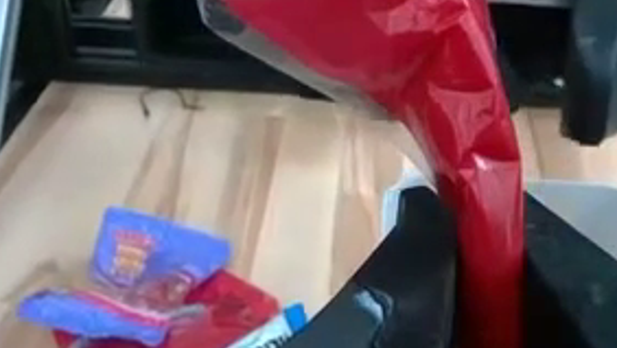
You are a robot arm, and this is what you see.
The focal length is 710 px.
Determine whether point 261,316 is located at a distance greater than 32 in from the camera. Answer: No.
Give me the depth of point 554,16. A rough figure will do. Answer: Roughly 6 in.
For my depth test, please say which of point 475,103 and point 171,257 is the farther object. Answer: I think point 171,257.
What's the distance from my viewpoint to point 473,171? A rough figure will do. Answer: About 3 in.
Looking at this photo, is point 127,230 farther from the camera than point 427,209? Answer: Yes.
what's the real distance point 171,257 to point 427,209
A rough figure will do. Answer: Around 13 in, point to point.
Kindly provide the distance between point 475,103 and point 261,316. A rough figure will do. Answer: I get 13 in.
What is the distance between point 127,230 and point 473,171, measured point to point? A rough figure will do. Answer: Estimated: 14 in.
